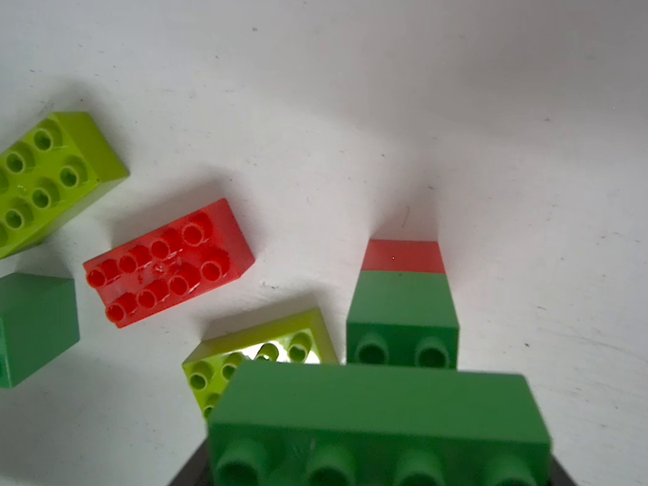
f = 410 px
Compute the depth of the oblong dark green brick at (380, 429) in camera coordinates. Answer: 6.9cm.
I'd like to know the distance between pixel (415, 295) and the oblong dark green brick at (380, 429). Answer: 6.4cm.
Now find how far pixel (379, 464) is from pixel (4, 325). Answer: 18.3cm.
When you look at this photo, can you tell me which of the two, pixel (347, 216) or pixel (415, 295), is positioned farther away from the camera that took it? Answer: Pixel (347, 216).
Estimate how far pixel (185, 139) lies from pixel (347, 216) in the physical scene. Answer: 7.8cm.
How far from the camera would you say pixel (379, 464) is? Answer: 7.0cm.
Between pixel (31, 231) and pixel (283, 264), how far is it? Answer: 10.7cm.
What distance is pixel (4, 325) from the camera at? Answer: 18.9cm.
